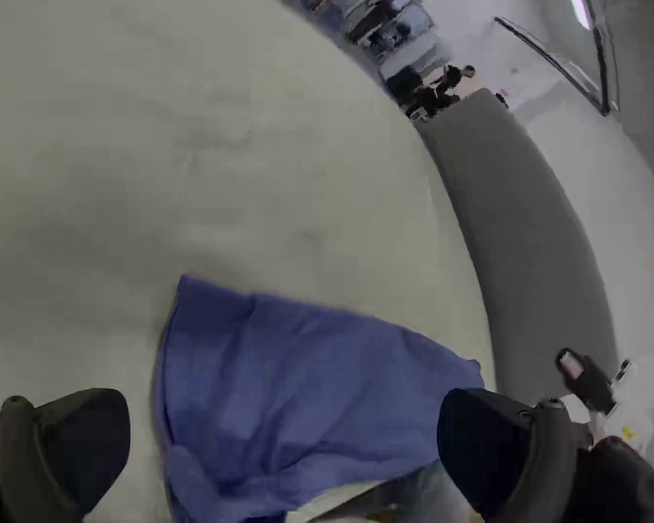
Would the point at <461, 240> be farther from the viewpoint than the point at <380, 78>? (yes/no) No.
please estimate depth for the point at <245, 165>
(Unit: millimetres) Roughly is fine. Its depth is about 254 mm.
What's the camera's distance to the point at <240, 132>, in millimetres? Roughly is fine. About 269 mm from the camera.
Is it the case that the point at <199, 388> lies farther from the camera than the point at <347, 215>? (yes/no) No.
Report the depth value at the point at <372, 31>. (Unit: millimetres) Roughly is fine. I'd say 5246 mm.
